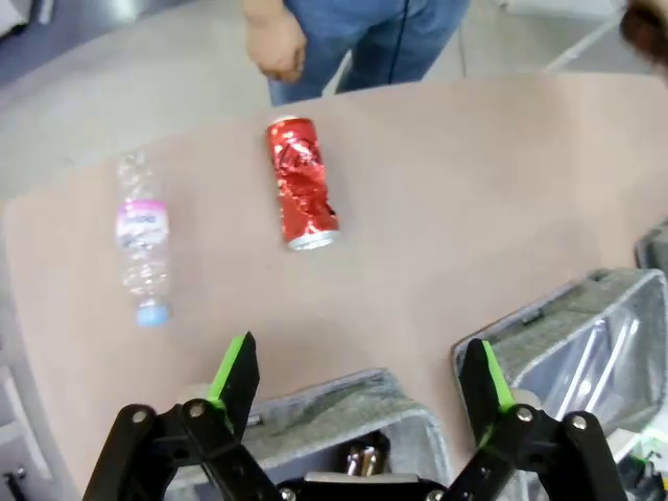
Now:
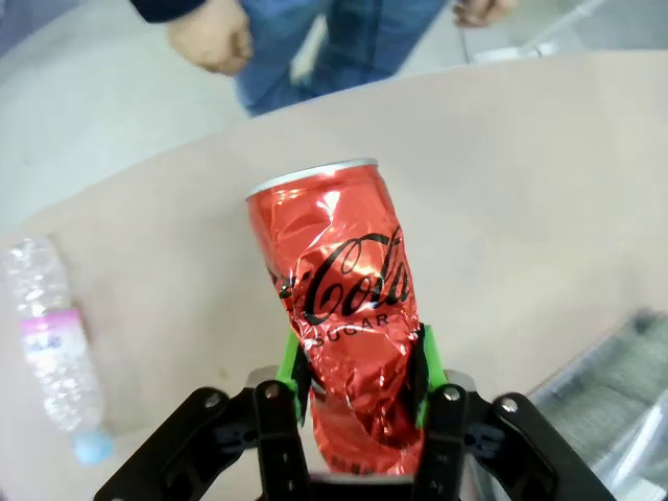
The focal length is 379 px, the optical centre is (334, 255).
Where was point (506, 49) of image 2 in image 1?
hidden
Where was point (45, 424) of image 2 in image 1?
[107, 306]
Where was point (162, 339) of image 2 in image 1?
[227, 235]
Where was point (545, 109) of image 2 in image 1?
[511, 109]
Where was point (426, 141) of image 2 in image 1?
[421, 123]
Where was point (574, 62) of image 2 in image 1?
[538, 79]
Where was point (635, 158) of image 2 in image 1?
[589, 151]
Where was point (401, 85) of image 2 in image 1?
[406, 86]
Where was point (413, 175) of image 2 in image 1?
[412, 143]
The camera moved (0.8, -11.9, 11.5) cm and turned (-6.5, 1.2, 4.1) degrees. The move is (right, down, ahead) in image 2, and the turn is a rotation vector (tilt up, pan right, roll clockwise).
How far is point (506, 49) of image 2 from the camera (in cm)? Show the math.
In image 1: hidden, so can't triangulate
Depth by eye ≈ 134.9 cm
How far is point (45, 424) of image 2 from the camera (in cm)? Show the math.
In image 1: (107, 306)
Lens distortion: too large to triangulate
Depth by eye ≈ 24.3 cm
